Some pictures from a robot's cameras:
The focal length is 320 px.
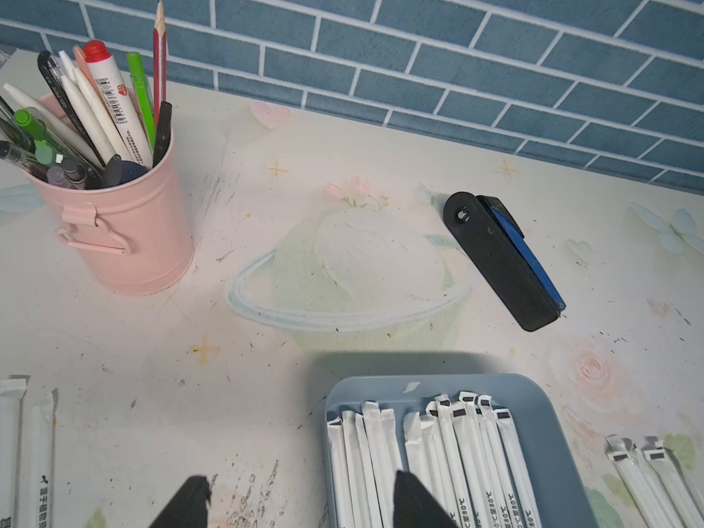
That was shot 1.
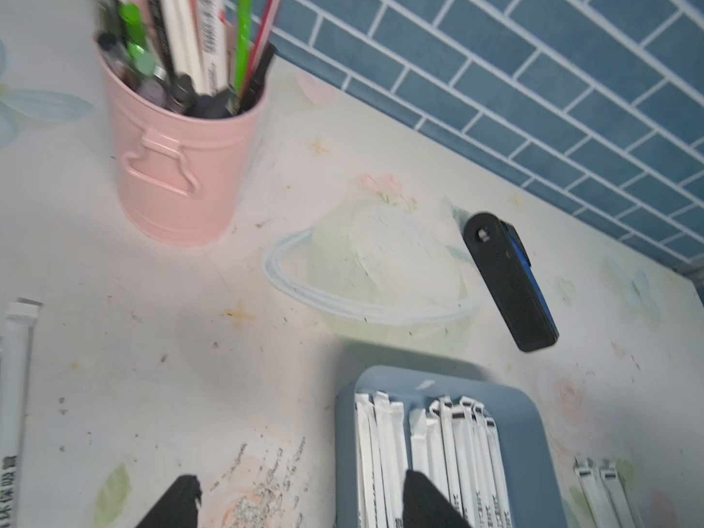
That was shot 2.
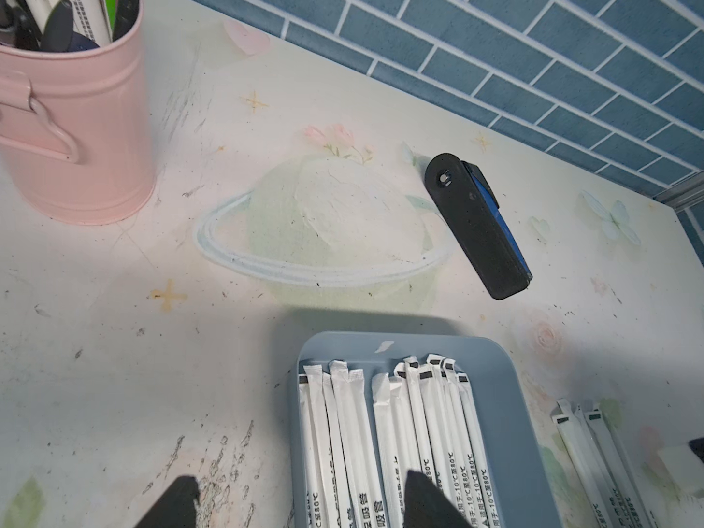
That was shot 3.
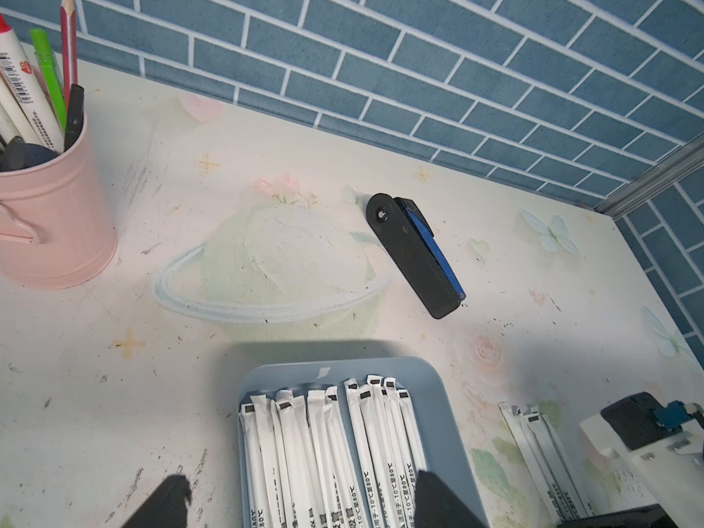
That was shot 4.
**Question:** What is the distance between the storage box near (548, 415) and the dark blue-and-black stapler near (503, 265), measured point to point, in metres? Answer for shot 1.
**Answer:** 0.142 m.

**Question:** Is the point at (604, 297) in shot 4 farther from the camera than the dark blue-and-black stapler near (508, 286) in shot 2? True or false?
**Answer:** True.

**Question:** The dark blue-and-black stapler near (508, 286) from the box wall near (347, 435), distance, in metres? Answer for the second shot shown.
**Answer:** 0.265 m.

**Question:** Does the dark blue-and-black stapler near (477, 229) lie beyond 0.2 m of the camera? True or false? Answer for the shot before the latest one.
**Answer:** True.

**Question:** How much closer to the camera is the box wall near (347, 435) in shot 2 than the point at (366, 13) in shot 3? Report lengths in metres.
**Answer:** 0.197 m.

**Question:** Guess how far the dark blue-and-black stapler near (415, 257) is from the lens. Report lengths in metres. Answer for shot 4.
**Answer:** 0.401 m.

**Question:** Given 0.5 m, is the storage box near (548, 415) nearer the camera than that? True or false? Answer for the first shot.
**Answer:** True.

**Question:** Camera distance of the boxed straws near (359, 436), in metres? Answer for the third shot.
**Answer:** 0.222 m.

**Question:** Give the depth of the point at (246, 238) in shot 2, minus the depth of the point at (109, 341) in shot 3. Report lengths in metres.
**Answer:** 0.097 m.

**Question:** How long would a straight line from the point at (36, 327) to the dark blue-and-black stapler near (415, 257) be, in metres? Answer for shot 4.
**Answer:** 0.367 m.

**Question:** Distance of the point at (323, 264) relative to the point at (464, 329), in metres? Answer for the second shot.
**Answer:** 0.171 m.

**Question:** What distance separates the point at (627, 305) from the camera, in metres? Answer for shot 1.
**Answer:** 0.441 m.

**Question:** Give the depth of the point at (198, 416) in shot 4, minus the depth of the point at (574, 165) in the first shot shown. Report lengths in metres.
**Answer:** -0.377 m.

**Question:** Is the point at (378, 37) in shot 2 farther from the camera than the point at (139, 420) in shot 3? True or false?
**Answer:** True.

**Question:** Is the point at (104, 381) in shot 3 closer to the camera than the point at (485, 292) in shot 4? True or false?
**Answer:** True.

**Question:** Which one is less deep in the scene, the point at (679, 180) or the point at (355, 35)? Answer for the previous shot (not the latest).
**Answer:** The point at (355, 35).

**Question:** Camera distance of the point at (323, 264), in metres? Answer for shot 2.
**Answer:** 0.311 m.

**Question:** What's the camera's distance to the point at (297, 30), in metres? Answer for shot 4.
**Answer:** 0.425 m.

